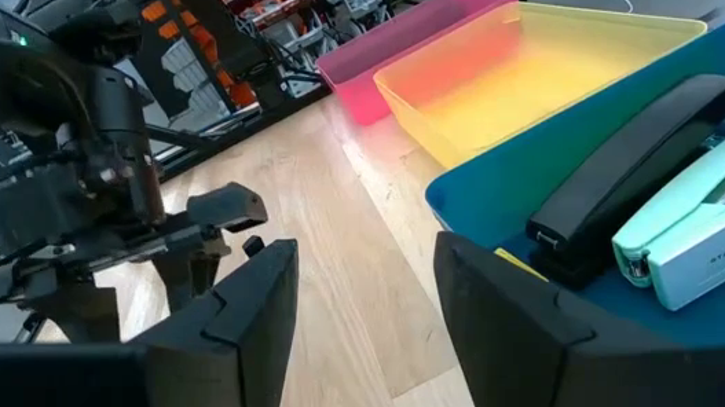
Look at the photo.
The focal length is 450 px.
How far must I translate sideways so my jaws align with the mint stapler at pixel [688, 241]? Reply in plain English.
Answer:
Approximately 163mm right.
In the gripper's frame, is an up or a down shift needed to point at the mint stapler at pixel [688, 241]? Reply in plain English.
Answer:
It's down.
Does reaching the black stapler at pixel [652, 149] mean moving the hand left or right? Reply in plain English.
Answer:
right
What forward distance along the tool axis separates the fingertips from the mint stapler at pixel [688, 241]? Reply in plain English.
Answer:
89mm along the approach axis.
